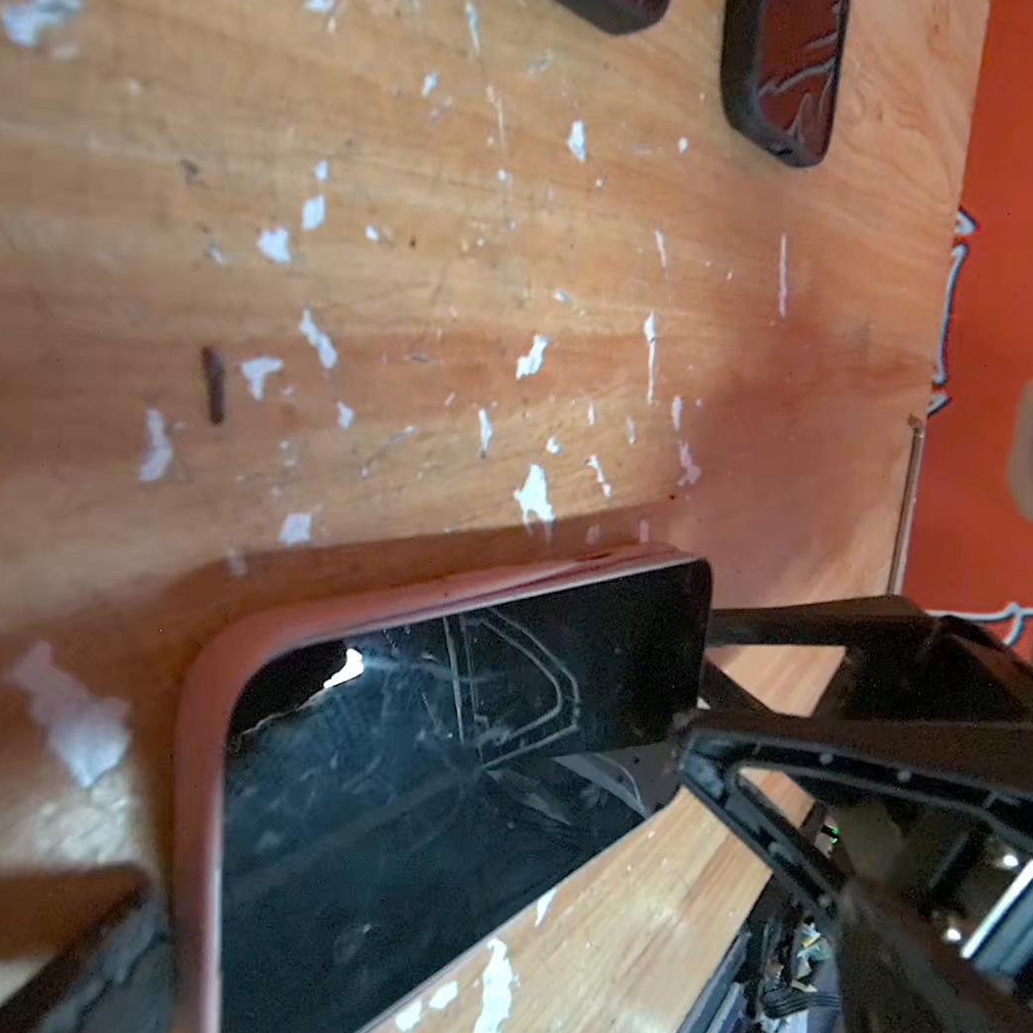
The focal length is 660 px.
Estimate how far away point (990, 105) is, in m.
0.544
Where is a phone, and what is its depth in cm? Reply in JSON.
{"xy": [425, 748], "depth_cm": 11.9}
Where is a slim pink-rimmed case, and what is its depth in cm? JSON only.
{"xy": [273, 632], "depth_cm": 9.5}
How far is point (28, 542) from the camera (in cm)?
7.7
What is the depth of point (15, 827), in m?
0.081
